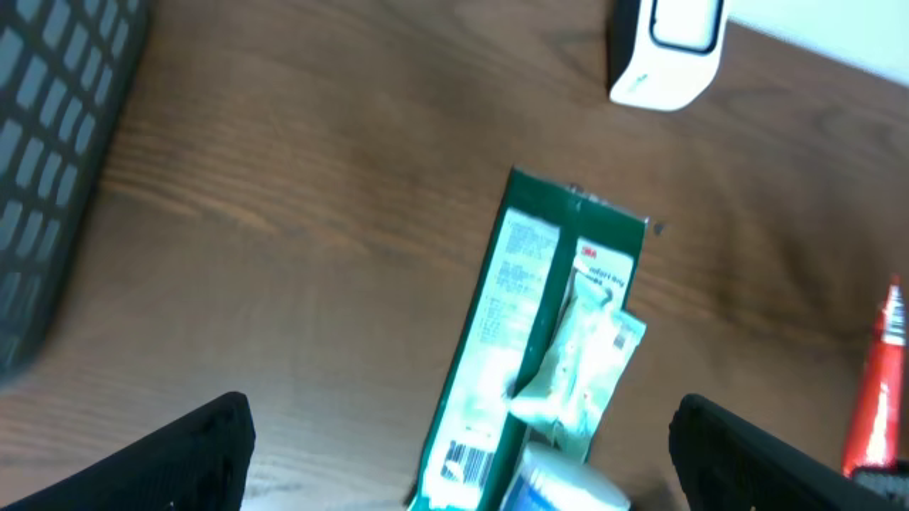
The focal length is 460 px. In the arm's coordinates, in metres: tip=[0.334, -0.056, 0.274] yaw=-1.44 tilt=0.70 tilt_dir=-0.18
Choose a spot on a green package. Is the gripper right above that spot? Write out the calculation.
Green package: pixel (557, 226)
Spot straight below the gripper: (363, 367)
Gap right in the image ≈ 0.163 m
Gap up in the image ≈ 0.124 m
Image right, in the arm's axes = (cos(yaw), sin(yaw)) = (cos(-1.44), sin(-1.44)) = (0.130, -0.991)
Image up, in the arm's axes = (-sin(yaw), cos(yaw)) = (0.991, 0.130)
Move = gap right * image right + gap up * image up = 0.163 * (0.130, -0.991) + 0.124 * (0.991, 0.130) = (0.144, -0.145) m
New position = tip + move = (0.334, -0.056) + (0.144, -0.145) = (0.478, -0.201) m
Length of the move = sqrt(0.144^2 + (-0.145)^2) = 0.204 m
Lined up (within 0.02 m)? 0.204 >= 0.02, so no
